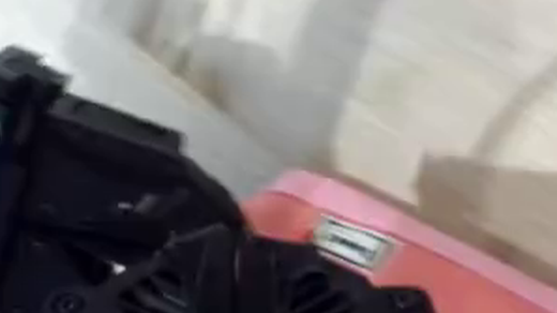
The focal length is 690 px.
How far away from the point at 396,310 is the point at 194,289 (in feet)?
0.146

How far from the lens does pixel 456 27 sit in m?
0.300

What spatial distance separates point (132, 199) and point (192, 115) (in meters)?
0.131

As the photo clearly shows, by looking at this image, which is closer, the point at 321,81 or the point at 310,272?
the point at 310,272

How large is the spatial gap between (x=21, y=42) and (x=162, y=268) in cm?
32.8

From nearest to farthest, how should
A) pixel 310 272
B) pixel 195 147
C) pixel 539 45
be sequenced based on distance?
pixel 310 272 < pixel 539 45 < pixel 195 147

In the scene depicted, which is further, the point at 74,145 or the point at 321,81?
the point at 321,81

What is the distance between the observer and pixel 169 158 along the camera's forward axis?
25.0 centimetres

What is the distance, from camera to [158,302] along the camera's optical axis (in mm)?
148

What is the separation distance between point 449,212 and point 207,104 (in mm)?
140

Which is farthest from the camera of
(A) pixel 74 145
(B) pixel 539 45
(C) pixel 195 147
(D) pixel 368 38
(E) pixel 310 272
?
(C) pixel 195 147

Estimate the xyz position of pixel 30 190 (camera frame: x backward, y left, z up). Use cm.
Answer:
(-24.0, 8.9, -1.2)

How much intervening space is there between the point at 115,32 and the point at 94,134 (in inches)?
6.81

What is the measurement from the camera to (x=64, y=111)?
0.242 metres

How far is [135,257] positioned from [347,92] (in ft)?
0.427

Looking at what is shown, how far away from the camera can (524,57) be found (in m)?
0.288

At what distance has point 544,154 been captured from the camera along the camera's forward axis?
0.947 feet

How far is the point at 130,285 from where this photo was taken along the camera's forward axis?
15.2 centimetres

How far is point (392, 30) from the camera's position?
31.4 centimetres

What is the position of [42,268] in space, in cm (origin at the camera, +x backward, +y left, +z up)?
(-24.9, 8.8, -4.2)

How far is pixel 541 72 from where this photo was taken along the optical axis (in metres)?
0.285

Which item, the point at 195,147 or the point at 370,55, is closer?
the point at 370,55

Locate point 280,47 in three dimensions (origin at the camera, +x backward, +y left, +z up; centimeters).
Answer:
(-34.4, 0.0, 5.3)
